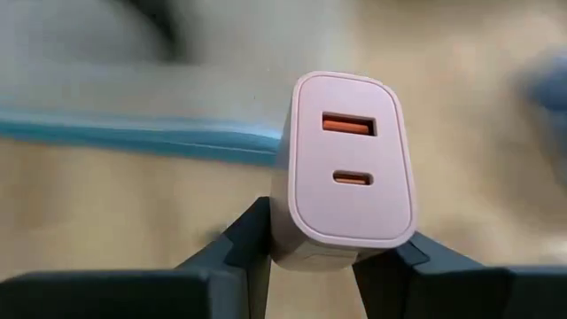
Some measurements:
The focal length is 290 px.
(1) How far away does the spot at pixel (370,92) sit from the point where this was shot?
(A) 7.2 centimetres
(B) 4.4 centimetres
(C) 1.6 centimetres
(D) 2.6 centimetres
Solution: (A)
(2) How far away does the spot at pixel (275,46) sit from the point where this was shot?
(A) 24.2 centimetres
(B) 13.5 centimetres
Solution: (A)
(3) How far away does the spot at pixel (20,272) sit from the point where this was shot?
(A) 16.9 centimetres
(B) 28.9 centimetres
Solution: (A)
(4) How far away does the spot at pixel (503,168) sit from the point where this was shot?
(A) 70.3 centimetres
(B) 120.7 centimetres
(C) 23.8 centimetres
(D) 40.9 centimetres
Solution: (C)
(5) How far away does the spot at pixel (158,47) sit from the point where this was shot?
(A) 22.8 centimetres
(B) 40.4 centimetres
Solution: (A)
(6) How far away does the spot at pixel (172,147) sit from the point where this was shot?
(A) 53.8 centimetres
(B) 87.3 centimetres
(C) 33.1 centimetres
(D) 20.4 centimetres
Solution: (D)
